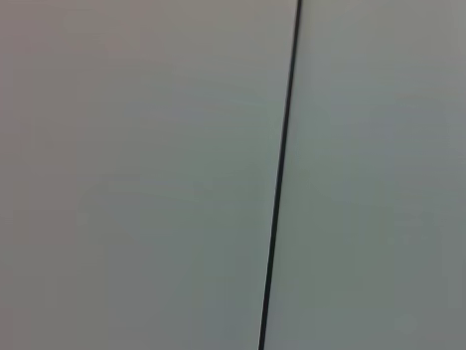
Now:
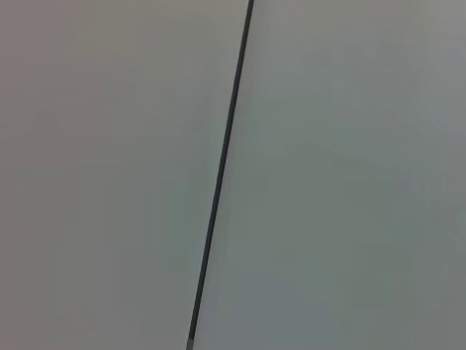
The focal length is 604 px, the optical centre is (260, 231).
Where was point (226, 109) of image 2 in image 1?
[276, 169]
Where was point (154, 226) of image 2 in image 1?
[212, 292]
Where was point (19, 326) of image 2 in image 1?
out of view
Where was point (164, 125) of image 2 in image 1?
[216, 189]
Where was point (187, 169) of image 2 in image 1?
[241, 232]
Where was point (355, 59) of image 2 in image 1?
[402, 109]
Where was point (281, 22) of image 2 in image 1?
[325, 77]
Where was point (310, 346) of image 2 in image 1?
out of view
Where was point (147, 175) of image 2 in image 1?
[202, 241]
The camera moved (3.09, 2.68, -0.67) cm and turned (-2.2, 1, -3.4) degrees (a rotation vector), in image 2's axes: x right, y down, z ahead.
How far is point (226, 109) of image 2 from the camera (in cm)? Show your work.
Match in image 1: (276, 169)
Lens distortion: small
With the camera's turn undone = (276, 169) rotated by (2.2, -1, 3.4) degrees = (270, 146)
Disparity in x = 270 − 226 = 44 px
Pixels from centre = 270 − 260 = 10 px
Depth = (focal length × move right − pixels from centre × move ahead) / disparity = (604 × 3.09 − 10 × (-0.67)) / 44 = (1866.36 − (-6.7)) / 44 = 1873.06 / 44 = 42.6 cm
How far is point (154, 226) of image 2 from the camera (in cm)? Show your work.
Match in image 1: (212, 292)
Lens distortion: small
With the camera's turn undone = (212, 292) rotated by (2.2, -1, 3.4) degrees = (199, 265)
Disparity in x = 199 − 154 = 45 px
Pixels from centre = 199 − 260 = -61 px
Depth = (focal length × move right − pixels from centre × move ahead) / disparity = (604 × 3.09 − (-61) × (-0.67)) / 45 = (1866.36 − 40.87) / 45 = 1825.49 / 45 = 40.6 cm
